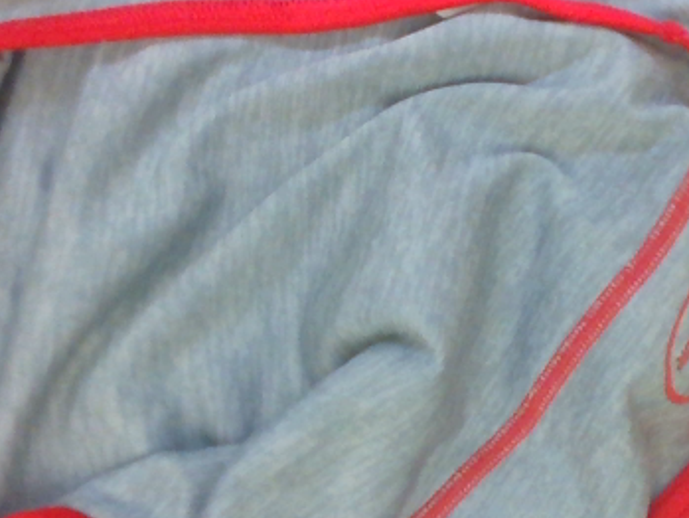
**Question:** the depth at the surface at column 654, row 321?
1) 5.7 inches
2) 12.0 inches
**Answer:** 2

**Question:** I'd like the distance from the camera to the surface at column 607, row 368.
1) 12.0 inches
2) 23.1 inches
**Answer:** 1

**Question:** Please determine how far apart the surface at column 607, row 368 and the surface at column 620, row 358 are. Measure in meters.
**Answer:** 0.004 meters.

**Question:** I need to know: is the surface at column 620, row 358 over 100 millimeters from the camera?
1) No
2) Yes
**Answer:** 2

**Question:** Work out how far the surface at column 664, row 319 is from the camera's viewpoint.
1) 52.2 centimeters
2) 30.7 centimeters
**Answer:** 2

